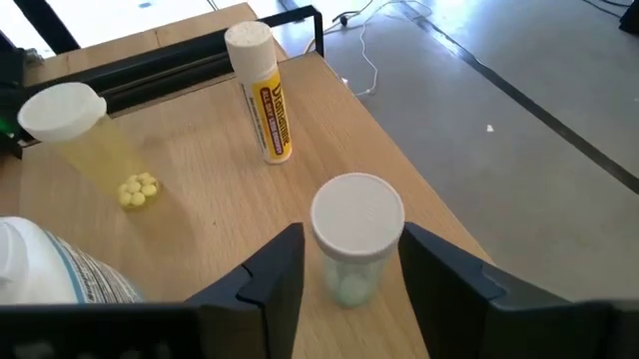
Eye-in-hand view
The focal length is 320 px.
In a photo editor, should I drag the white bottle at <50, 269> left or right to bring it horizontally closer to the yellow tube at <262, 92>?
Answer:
right
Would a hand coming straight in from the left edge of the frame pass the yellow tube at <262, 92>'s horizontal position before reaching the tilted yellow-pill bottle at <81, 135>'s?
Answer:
no
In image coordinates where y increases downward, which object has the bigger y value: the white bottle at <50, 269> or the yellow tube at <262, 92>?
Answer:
the white bottle
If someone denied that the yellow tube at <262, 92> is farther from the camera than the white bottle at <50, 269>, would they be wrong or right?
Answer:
wrong
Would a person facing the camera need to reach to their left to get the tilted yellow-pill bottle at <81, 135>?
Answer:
no
